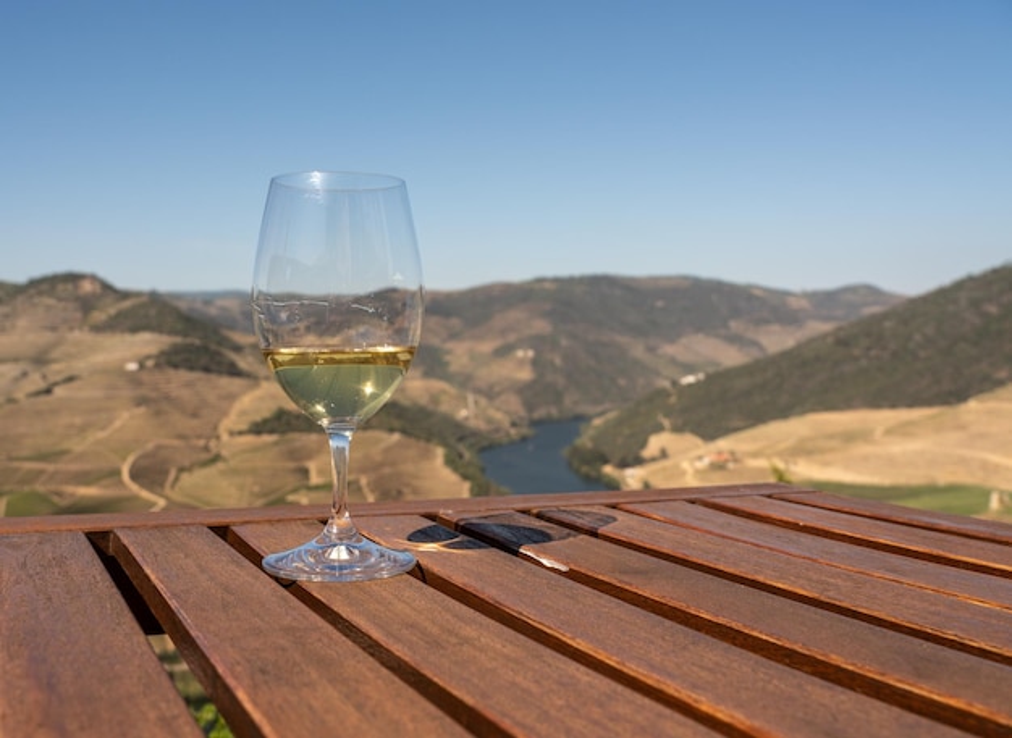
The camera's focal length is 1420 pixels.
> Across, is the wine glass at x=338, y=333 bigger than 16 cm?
Nope
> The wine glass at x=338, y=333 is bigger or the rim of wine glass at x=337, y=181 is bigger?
The wine glass
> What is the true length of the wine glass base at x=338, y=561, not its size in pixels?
Approximately 7.7 cm
